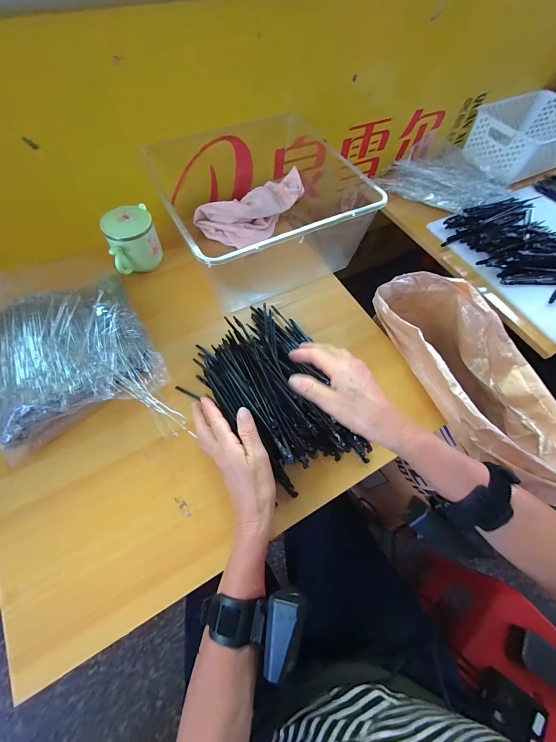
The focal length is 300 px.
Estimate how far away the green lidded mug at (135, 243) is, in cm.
51.5
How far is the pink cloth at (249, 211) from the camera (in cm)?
58.6
